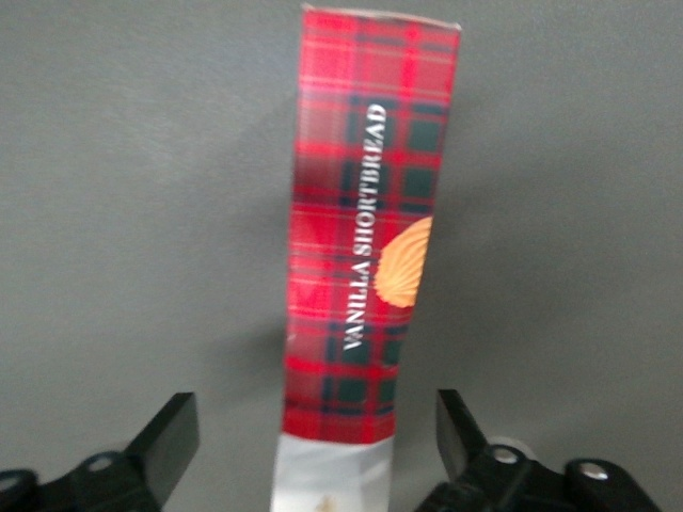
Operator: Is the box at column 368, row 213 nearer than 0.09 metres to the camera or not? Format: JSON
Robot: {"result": false}
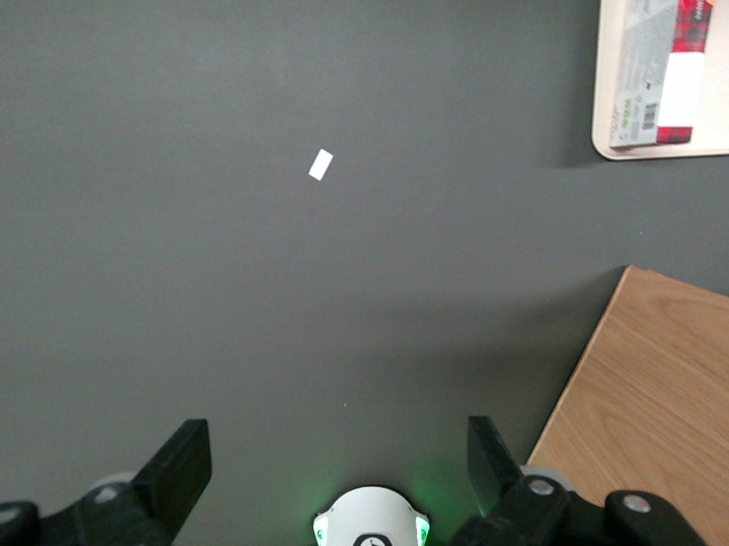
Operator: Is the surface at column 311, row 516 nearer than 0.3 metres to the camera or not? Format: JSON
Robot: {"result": false}
